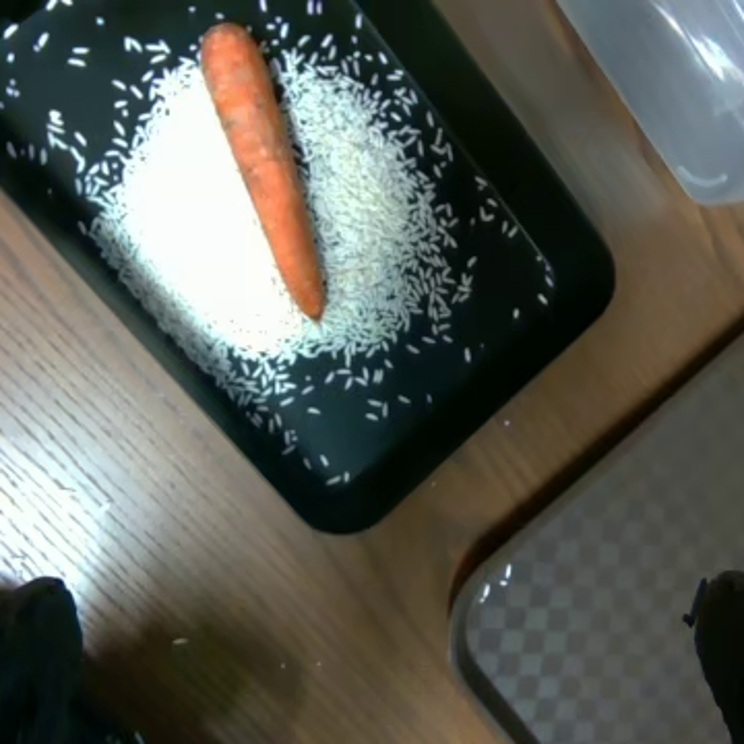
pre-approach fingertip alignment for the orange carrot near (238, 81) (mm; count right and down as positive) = -61, -59
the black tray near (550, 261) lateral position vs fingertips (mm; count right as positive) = 85
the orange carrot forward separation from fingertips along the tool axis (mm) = 234
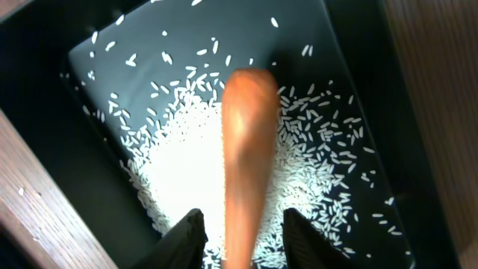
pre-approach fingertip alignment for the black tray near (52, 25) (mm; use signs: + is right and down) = -104, -68
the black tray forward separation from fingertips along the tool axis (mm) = 75
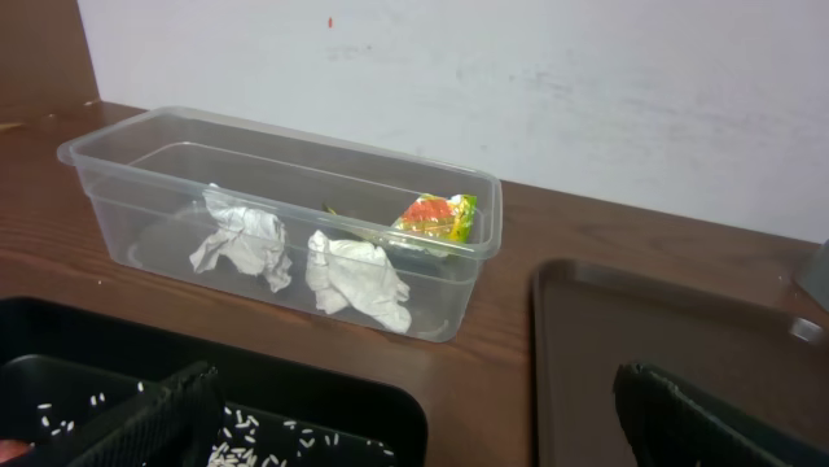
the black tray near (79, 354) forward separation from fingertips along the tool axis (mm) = 126
